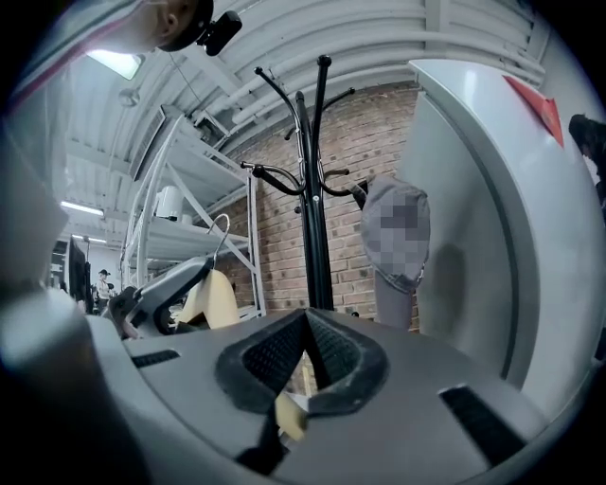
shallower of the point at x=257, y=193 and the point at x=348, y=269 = point at x=348, y=269
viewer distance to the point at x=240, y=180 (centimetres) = 92.3
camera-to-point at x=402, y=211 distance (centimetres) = 18.4
